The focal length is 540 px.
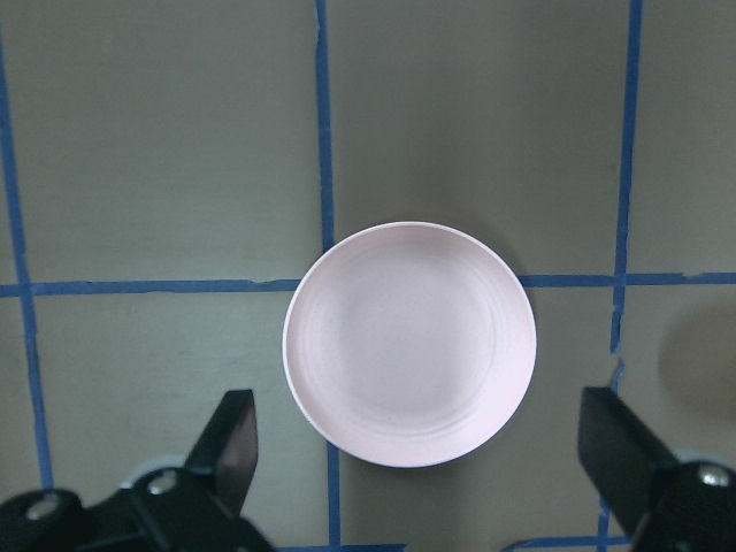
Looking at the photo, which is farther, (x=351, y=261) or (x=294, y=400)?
(x=294, y=400)

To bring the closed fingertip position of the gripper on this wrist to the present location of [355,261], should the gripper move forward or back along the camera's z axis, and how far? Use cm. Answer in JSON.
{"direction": "forward", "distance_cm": 26.2}

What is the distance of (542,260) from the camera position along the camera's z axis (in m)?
0.443

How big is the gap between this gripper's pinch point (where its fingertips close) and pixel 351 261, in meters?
0.267

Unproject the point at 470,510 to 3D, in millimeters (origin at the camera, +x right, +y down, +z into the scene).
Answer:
(82, 208, 474)

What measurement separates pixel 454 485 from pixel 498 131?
0.992 feet

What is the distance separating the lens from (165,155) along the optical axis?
41.6 centimetres

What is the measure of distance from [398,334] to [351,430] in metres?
0.088

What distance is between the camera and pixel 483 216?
435 millimetres

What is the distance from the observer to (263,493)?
46.2 cm

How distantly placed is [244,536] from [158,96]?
400 millimetres

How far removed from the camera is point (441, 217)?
43.4 centimetres

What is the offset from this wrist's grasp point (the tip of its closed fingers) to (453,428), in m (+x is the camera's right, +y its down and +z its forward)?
(0.052, 0.090, 0.288)

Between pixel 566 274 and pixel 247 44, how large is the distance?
0.311 metres

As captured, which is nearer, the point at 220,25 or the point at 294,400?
the point at 220,25

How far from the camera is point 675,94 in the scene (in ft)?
1.404

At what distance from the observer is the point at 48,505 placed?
0.309 ft

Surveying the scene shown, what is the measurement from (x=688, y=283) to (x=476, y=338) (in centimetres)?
18.6

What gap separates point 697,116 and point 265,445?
0.446 metres

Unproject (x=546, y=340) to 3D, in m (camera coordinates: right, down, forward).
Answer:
(0.143, 0.056, 0.454)

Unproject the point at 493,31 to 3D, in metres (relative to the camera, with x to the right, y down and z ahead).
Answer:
(0.090, -0.187, 0.414)

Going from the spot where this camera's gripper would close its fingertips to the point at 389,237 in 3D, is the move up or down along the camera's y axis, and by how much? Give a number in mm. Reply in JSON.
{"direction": "up", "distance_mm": 67}

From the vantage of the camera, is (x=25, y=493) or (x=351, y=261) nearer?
(x=351, y=261)

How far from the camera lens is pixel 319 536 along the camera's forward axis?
1.544ft

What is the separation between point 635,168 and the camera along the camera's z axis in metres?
0.435
